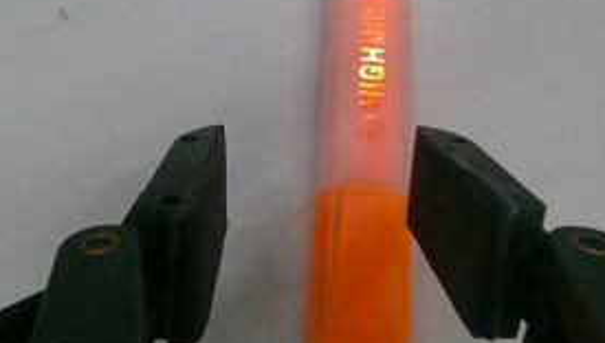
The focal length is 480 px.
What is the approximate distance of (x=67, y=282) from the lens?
0.199 feet

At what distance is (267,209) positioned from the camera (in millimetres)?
129

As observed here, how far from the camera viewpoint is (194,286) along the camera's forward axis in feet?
0.248

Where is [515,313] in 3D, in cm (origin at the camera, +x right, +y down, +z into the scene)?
(3.4, 2.3, 7.8)

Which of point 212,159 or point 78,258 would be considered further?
point 212,159

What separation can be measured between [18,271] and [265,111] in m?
0.078

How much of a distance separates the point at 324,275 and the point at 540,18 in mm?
113

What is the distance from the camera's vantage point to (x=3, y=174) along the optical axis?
12.8 cm

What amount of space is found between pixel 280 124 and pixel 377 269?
0.049m

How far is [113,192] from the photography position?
0.421ft

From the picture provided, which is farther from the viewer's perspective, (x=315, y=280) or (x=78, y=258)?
(x=315, y=280)

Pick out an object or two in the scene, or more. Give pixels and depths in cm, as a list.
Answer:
- orange highlighter (366, 170): 12.5 cm

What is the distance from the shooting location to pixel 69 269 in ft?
0.205

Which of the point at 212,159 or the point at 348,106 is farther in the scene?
the point at 348,106

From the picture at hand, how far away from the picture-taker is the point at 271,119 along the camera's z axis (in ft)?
0.456

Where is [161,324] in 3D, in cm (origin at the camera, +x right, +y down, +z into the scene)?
(-2.2, 2.4, 7.5)

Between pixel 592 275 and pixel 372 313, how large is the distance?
0.059 m

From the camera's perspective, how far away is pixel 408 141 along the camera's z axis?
5.29 inches
